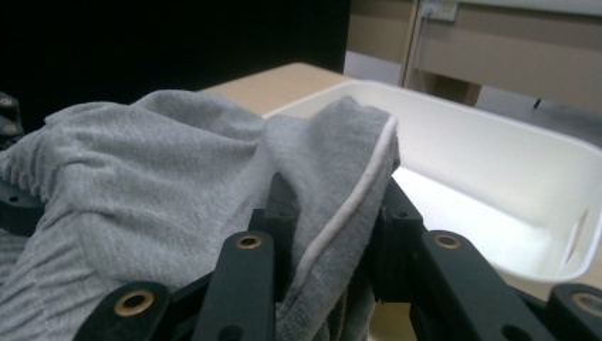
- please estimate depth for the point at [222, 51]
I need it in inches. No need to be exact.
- 41 inches.
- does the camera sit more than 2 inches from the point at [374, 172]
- Yes.
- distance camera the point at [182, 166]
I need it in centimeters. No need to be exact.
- 16 centimeters.
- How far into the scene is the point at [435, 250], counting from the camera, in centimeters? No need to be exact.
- 7 centimeters.
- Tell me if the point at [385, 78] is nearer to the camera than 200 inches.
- Yes.
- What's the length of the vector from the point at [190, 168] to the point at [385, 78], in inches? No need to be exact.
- 101 inches.
